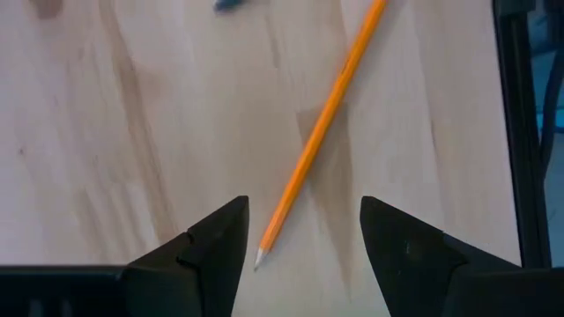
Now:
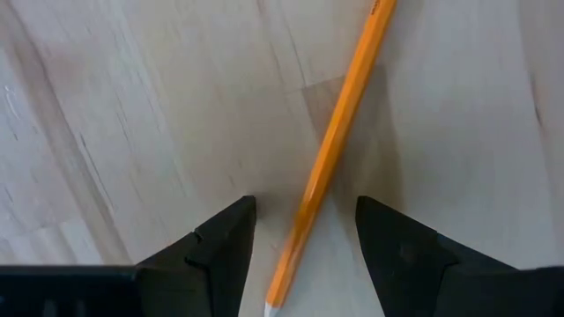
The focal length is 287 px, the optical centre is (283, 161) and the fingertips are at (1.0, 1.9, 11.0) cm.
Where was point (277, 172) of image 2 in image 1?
[274, 162]
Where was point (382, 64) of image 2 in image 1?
[345, 103]
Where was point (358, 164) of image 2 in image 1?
[325, 164]
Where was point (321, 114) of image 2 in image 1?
[305, 130]
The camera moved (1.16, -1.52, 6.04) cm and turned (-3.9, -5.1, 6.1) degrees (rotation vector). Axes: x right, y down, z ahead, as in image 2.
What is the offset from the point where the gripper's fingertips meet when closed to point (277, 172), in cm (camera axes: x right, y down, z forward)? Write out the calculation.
Match in image 1: (274, 162)
Lens distortion: small
Without the rotation = (274, 162) rotated by (3.9, 5.1, -6.1) degrees = (299, 142)
Parallax in y = 142 - 172 = -30 px
Pixels from centre = 142 - 161 = -19 px
Depth = (focal length * move down - pixels from centre * move ahead) / parallax = (287 * (-1.52) - (-19) * 6.04) / (-30) = (-436.24 - (-114.76)) / (-30) = -321.48 / (-30) = 10.7 cm
Right of the camera = (x - centre x) * depth / focal length = (277 - 283) * 10.7 / 287 = -0.2 cm
Down from the camera = (y - centre y) * depth / focal length = (172 - 161) * 10.7 / 287 = 0.4 cm
Offset = (right, down, depth) - fingertips = (-0.2, 0.4, 10.7) - (1.0, 1.9, 11.0) = (-1.2, -1.5, -0.3) cm
Would the fingertips close on that exact spot? maybe
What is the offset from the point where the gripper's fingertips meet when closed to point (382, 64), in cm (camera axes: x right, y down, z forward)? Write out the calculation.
Match in image 1: (345, 103)
Lens distortion: small
Without the rotation = (345, 103) rotated by (3.9, 5.1, -6.1) degrees = (366, 73)
Parallax in x = 366 - 382 = -16 px
Pixels from centre = 366 - 283 = 83 px
Depth = (focal length * move right - pixels from centre * move ahead) / parallax = (287 * 1.16 - 83 * 6.04) / (-16) = (332.92 - 501.32) / (-16) = -168.4 / (-16) = 10.5 cm
Right of the camera = (x - centre x) * depth / focal length = (382 - 283) * 10.5 / 287 = 3.6 cm
Down from the camera = (y - centre y) * depth / focal length = (64 - 161) * 10.5 / 287 = -3.5 cm
Offset = (right, down, depth) - fingertips = (3.6, -3.5, 10.5) - (1.0, 1.9, 11.0) = (2.6, -5.4, -0.5) cm
Would the fingertips close on that exact spot? no
